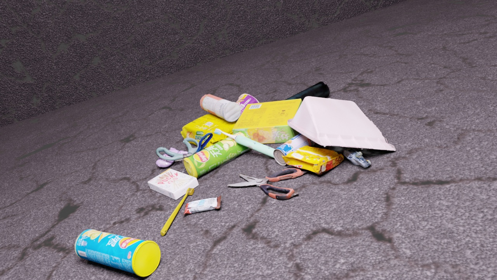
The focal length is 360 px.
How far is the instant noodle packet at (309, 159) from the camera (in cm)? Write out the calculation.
Edge pixels: (287, 153), (337, 165)
True size across the view ≈ 13.5 cm
Apparent size = sqrt((337 - 287)^2 + (165 - 153)^2) = 51 px
Depth = focal length * true size / apparent size = 360 * 13.5 / 51 = 95.3 cm
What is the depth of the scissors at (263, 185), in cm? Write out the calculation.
Edge pixels: (230, 184), (303, 174)
True size across the view ≈ 19.2 cm
Apparent size = sqrt((303 - 230)^2 + (184 - 174)^2) = 74 px
Depth = focal length * true size / apparent size = 360 * 19.2 / 74 = 93.4 cm
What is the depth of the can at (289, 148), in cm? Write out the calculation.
Edge pixels: (275, 160), (306, 137)
True size across the view ≈ 11.1 cm
Apparent size = sqrt((306 - 275)^2 + (160 - 137)^2) = 39 px
Depth = focal length * true size / apparent size = 360 * 11.1 / 39 = 102.5 cm
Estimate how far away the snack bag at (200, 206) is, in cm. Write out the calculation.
Edge pixels: (185, 208), (221, 202)
True size across the view ≈ 9.2 cm
Apparent size = sqrt((221 - 185)^2 + (208 - 202)^2) = 36 px
Depth = focal length * true size / apparent size = 360 * 9.2 / 36 = 92.0 cm
